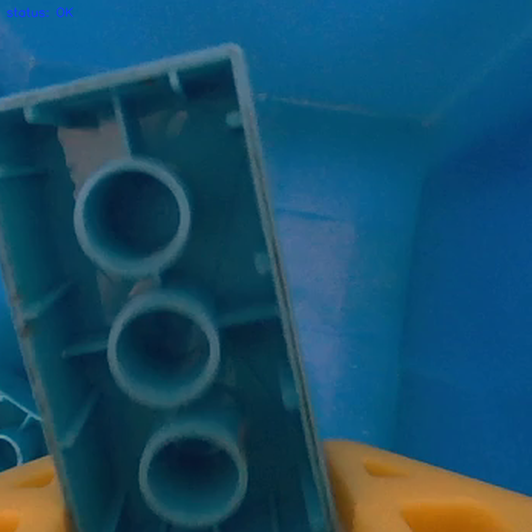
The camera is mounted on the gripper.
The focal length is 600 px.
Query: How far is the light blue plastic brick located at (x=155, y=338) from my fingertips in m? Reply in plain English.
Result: I'd put it at 0.028 m.
